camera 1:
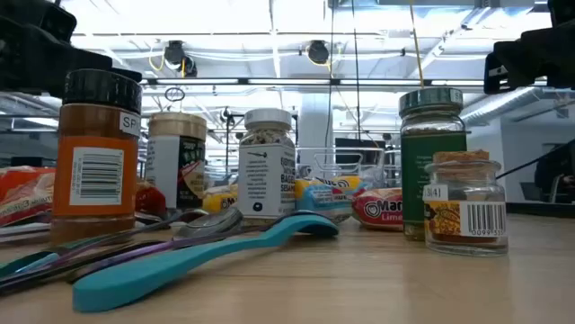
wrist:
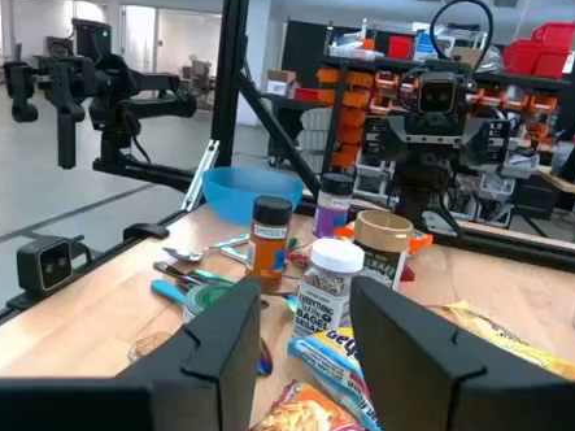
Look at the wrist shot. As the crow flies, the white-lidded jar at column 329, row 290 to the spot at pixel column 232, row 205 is 33.5 centimetres.
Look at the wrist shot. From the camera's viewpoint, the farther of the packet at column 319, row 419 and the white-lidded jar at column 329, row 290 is the white-lidded jar.
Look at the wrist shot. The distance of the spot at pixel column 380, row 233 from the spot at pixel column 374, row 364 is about 34.4 centimetres.
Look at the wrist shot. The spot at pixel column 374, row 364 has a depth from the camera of 8.9 centimetres.
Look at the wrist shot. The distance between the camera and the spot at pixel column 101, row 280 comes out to 45.1 centimetres.
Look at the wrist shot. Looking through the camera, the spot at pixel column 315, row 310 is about 36.1 centimetres away.
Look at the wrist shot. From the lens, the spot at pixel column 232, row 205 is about 65.4 centimetres away.
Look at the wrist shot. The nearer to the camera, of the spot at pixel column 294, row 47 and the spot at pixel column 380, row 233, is the spot at pixel column 380, row 233.
